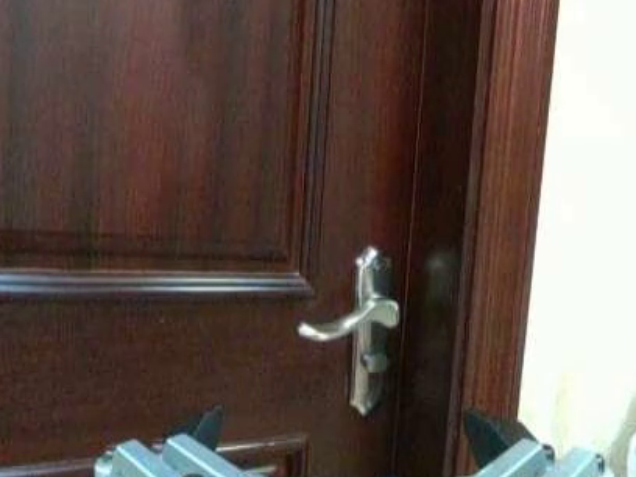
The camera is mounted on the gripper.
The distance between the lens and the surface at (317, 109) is 545 mm.
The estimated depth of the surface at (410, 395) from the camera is 583 mm.
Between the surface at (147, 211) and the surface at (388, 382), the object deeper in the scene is the surface at (388, 382).
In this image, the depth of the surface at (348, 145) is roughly 561 mm.
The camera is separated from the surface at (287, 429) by 566 mm.
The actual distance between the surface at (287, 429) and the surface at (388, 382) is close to 127 mm.
